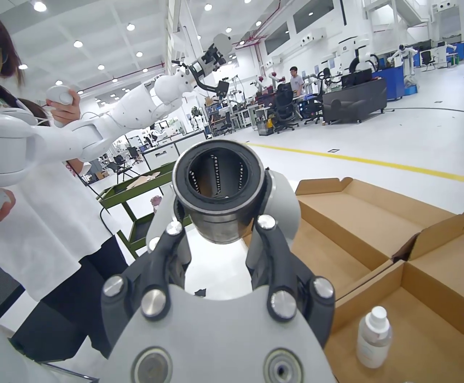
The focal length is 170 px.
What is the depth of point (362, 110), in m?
2.618
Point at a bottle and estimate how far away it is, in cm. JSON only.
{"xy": [374, 333], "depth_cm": 18.0}
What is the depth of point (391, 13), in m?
3.209
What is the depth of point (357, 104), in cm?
258.4
